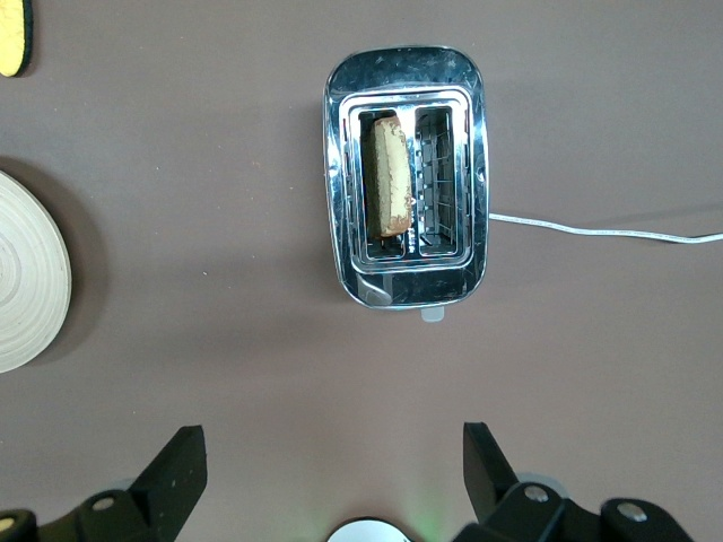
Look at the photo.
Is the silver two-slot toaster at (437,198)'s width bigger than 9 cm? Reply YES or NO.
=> YES
